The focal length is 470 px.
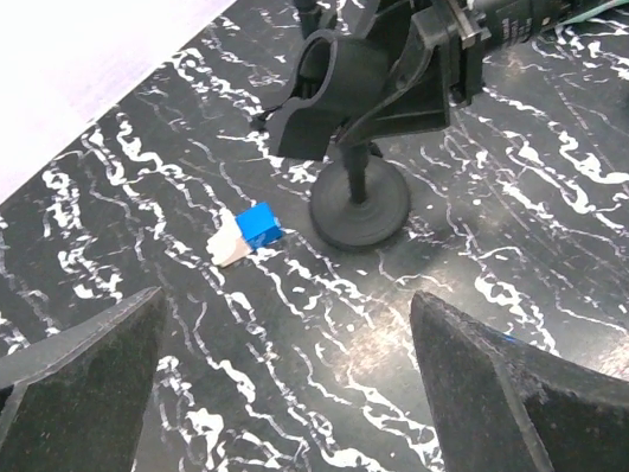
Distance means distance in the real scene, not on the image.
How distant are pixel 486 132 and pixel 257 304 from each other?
0.32m

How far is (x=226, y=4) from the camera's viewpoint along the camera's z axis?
0.66 meters

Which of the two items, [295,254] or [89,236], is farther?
[89,236]

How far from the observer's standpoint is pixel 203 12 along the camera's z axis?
0.64 m

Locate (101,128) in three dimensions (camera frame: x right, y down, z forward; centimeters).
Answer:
(-29.0, -14.6, 61.8)

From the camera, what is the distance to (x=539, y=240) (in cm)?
47.7

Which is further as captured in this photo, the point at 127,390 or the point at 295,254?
the point at 295,254

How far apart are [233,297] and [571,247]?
0.35 m

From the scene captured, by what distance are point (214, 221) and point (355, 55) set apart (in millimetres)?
315

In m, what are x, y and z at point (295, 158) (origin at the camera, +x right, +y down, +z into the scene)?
(-0.014, -0.055, 0.333)

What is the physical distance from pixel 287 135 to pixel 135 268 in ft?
1.01

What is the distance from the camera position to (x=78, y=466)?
3.45 inches

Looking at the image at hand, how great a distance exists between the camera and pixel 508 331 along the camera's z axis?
0.45 metres

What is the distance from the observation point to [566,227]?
47.7 centimetres

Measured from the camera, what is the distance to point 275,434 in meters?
0.45

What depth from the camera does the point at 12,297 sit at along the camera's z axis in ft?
1.79

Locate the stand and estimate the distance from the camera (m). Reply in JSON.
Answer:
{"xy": [359, 210], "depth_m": 0.499}

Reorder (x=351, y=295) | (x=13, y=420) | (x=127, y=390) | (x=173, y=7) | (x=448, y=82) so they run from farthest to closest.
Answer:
(x=173, y=7) → (x=351, y=295) → (x=448, y=82) → (x=127, y=390) → (x=13, y=420)
